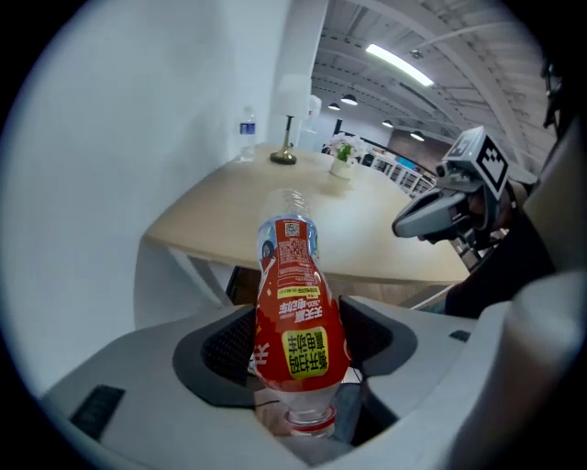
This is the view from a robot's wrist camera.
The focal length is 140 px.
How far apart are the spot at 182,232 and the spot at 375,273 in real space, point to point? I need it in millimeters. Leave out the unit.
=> 383
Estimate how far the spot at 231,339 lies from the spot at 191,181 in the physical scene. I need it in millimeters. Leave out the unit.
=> 422
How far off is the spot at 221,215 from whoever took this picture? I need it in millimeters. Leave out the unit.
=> 278
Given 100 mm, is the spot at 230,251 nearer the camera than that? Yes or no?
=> no
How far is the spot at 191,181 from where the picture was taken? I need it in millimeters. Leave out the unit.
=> 328
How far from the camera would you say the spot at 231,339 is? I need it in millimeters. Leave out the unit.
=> 71
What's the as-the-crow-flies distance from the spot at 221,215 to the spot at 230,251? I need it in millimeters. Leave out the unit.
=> 105
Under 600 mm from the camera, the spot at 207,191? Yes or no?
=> yes
